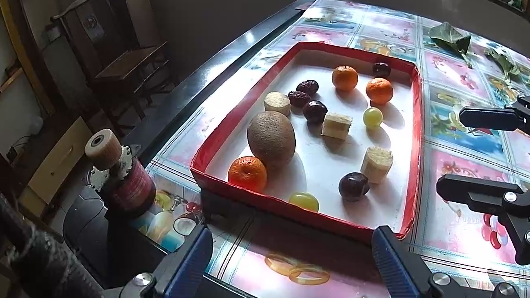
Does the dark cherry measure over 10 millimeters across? Yes
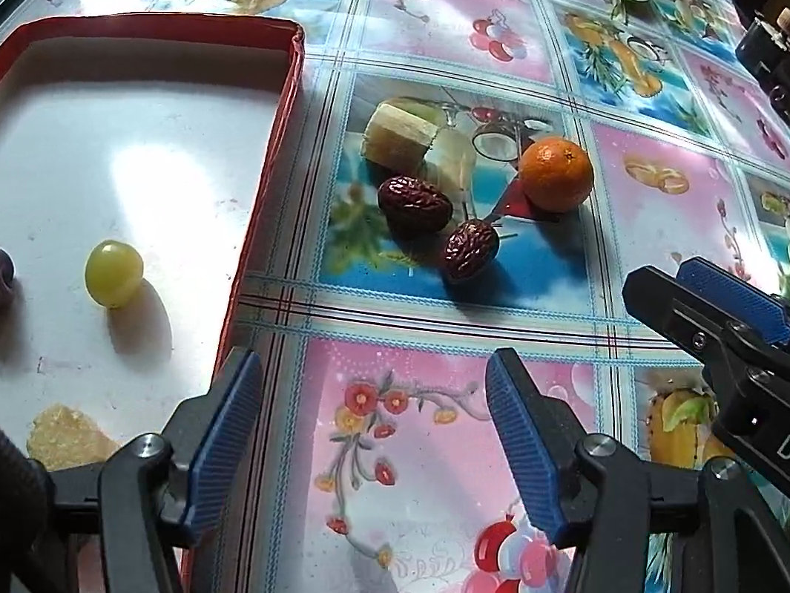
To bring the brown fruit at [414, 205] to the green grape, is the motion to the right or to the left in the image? left
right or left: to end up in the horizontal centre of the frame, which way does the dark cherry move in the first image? left
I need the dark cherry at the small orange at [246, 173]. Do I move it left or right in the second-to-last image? left
